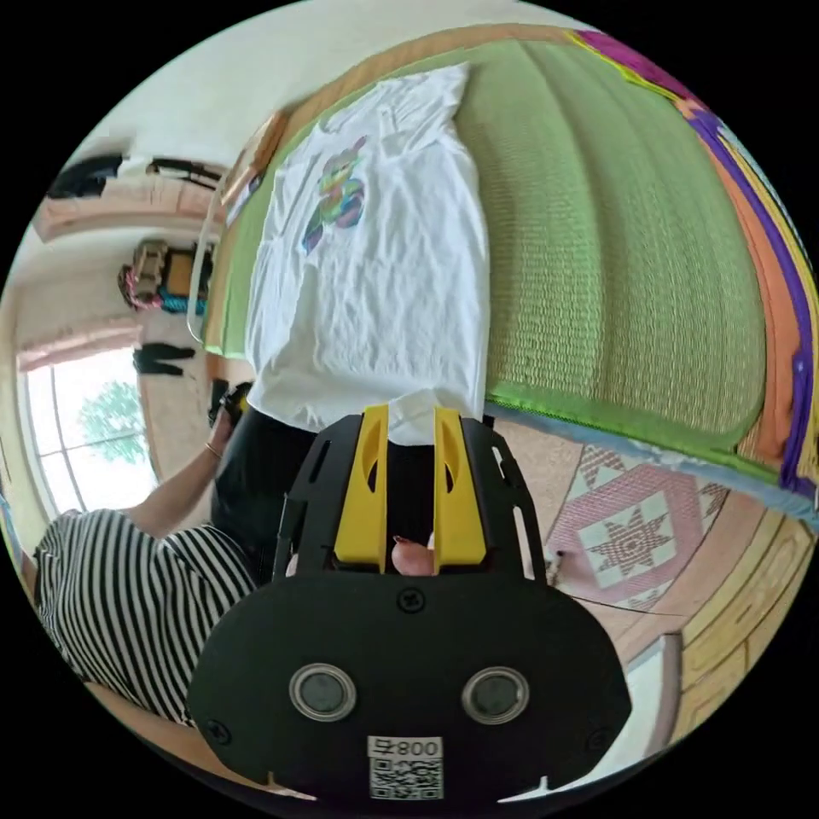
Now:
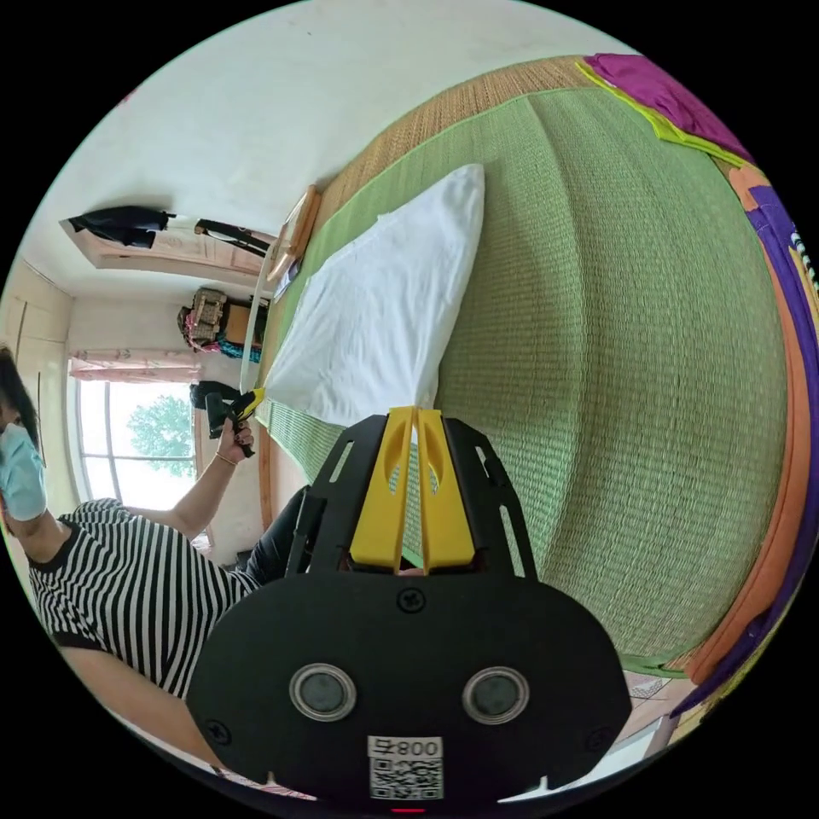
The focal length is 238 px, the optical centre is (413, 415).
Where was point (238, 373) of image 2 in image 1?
[183, 330]
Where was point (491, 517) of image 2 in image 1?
on the gripper
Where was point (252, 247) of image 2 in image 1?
[202, 182]
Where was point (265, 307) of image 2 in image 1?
[210, 252]
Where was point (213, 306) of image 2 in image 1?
[155, 257]
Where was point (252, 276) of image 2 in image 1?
[198, 220]
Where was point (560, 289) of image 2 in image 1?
[547, 127]
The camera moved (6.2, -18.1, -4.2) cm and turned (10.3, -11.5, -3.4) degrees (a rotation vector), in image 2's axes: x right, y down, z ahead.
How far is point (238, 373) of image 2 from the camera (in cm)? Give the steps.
In image 1: (183, 330)
Lens distortion: too large to triangulate
Estimated depth: about 253.7 cm
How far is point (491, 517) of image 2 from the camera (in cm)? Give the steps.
In image 1: it moves with the camera, so can't triangulate
Estimated depth: about 6.9 cm
